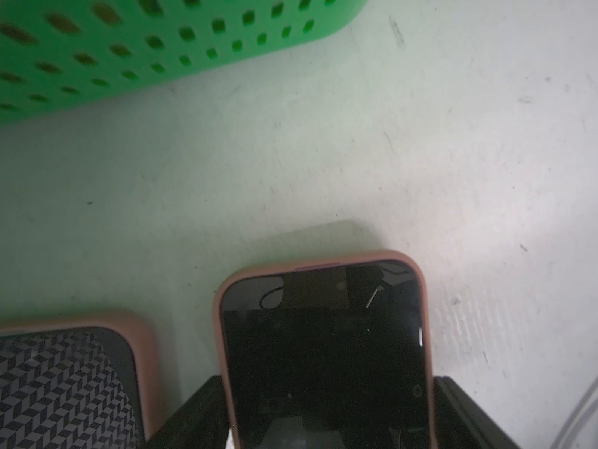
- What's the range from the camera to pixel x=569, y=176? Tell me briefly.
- Depth: 11.8 centimeters.
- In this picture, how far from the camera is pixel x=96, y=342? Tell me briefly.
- It's roughly 8.4 centimeters from the lens.
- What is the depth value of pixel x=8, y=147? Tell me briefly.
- The depth is 8.5 centimeters.
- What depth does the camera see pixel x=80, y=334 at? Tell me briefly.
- Roughly 8.4 centimeters.
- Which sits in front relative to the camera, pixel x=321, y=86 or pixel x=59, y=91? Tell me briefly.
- The nearer one is pixel x=59, y=91.
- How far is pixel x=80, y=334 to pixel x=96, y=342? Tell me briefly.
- Roughly 0.6 centimeters in a straight line.
